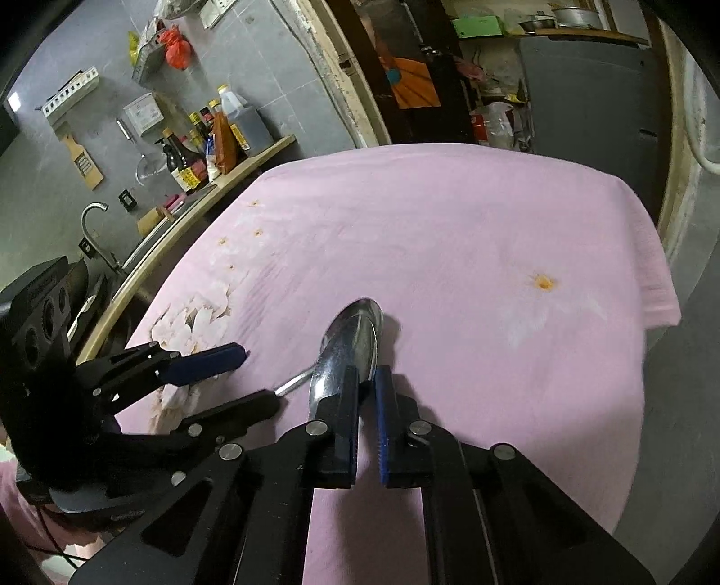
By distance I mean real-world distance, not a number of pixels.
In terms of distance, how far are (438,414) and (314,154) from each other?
757 mm

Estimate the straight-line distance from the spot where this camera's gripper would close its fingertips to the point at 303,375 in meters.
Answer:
0.034

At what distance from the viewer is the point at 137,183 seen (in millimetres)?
712

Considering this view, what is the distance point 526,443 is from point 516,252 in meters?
0.102

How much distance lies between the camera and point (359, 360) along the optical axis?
0.381 ft

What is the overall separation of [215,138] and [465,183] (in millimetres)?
769

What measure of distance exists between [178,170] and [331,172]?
793mm

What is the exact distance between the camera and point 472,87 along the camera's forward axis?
100.9 cm

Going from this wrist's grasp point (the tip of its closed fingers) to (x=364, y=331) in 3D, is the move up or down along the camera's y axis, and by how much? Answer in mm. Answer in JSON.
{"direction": "up", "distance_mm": 24}

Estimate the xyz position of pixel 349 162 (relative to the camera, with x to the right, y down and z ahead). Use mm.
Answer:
(-13, -157, 280)

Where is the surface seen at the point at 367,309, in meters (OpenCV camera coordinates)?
(0.003, 0.003, 0.133)

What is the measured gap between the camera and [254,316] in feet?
0.624

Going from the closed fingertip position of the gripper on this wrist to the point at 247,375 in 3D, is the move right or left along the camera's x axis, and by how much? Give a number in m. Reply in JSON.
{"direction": "left", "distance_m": 0.072}

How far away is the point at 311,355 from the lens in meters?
0.149

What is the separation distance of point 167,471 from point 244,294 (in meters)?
0.160

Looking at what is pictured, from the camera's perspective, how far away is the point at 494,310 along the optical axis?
4.82 inches

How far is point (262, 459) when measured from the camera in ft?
0.211

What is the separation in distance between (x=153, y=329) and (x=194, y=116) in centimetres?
90.0

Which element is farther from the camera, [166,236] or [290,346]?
[166,236]

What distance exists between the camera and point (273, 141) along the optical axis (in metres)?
0.656

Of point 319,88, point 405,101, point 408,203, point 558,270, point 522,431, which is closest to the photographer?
point 522,431

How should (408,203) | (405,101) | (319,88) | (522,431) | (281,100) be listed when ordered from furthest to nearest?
1. (405,101)
2. (281,100)
3. (319,88)
4. (408,203)
5. (522,431)

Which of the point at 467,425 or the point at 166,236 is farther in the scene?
the point at 166,236

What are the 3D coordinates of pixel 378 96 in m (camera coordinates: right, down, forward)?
(0.041, -0.497, 0.526)

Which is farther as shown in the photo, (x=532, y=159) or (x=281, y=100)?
(x=281, y=100)

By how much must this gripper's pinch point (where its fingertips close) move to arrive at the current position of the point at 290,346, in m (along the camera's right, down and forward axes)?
(-0.043, -0.011, 0.029)

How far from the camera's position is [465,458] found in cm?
6.6
